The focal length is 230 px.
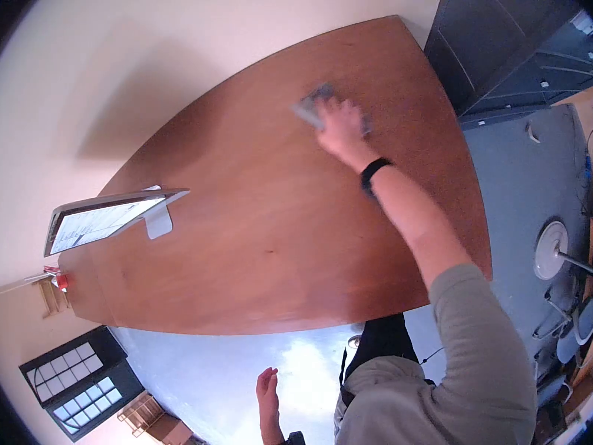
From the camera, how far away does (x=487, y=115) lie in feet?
2.80

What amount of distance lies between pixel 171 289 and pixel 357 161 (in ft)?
2.92

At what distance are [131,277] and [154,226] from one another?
54.3cm

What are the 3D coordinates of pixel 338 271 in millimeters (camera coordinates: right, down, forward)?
(106, 123, 558)

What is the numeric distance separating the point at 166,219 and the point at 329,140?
0.63 meters

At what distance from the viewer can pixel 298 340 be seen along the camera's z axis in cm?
143.9

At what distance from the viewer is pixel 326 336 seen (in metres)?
1.42

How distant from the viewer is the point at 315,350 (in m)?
1.46

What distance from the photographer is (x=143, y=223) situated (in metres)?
0.78

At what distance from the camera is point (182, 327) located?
0.95 meters

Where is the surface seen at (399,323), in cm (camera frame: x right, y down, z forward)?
(36.3, 36.3, 69.5)

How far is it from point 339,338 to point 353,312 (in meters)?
1.03

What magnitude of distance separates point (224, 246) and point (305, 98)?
1.569 feet

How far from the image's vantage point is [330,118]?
459mm

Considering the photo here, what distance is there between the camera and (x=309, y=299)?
59.6cm

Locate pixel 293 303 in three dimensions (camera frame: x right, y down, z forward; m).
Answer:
(-0.009, 0.230, 0.616)

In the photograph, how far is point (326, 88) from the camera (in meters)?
0.48

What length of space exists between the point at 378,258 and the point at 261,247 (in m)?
0.31
